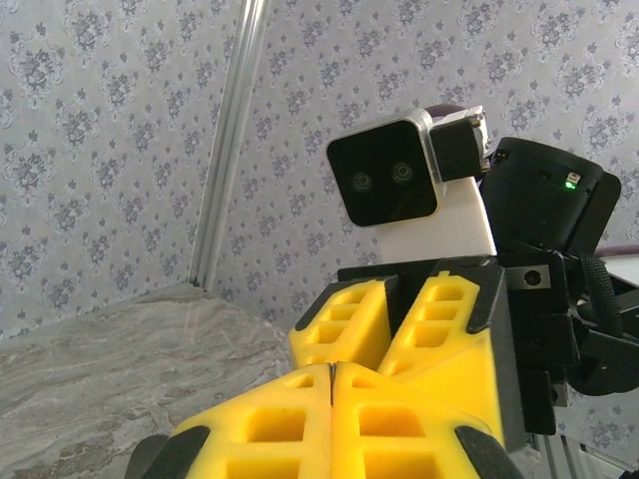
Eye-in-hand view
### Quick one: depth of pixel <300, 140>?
30.9 inches

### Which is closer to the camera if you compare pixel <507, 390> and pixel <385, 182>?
pixel <507, 390>

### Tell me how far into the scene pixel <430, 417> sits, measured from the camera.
2.6 inches

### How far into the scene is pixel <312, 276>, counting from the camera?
32.1 inches

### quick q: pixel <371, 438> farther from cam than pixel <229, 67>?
no

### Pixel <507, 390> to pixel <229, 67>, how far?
32.5 inches

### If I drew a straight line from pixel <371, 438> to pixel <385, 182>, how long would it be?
4.6 inches

